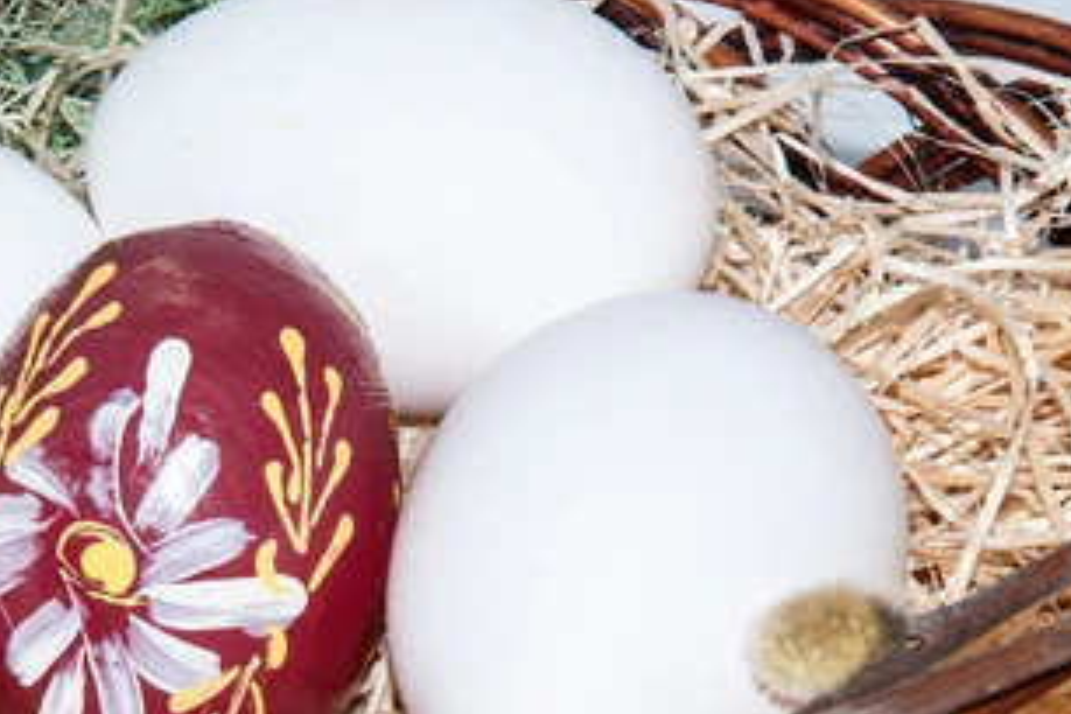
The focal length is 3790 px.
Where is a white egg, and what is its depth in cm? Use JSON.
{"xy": [421, 155], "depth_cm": 36.8}
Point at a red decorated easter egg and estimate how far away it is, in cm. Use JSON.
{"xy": [173, 505], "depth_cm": 34.8}
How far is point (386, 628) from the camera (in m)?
0.364
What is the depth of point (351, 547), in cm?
35.7
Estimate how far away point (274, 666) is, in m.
0.354
